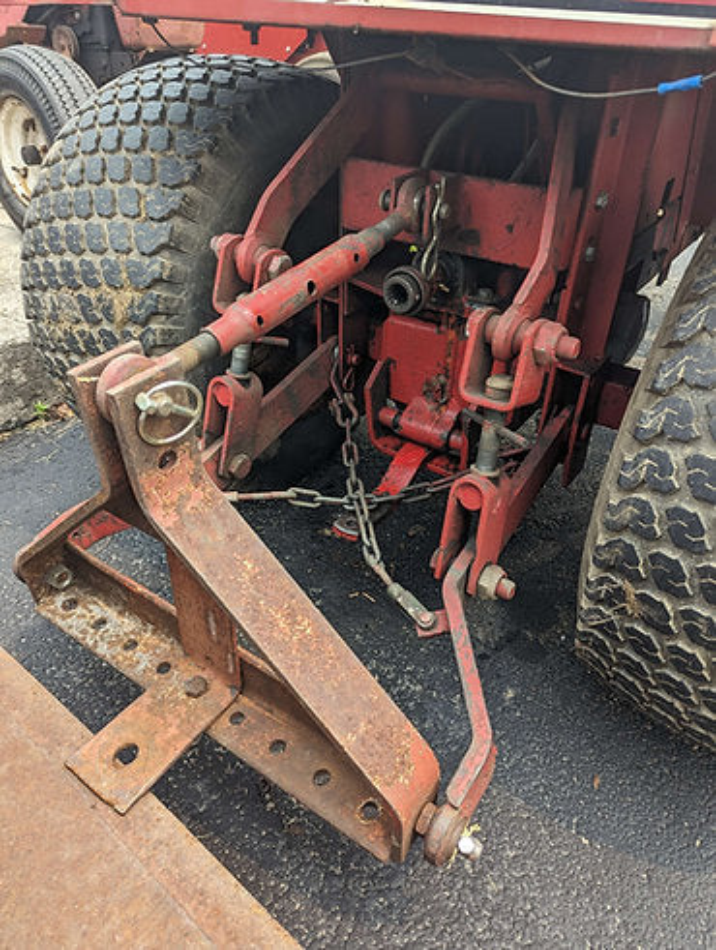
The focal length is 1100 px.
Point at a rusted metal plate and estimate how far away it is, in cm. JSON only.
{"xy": [149, 736], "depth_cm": 113.5}
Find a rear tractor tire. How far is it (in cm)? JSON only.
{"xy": [167, 207], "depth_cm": 145.8}
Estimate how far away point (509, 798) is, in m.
1.323
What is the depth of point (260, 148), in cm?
151.5
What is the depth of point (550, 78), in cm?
129.7
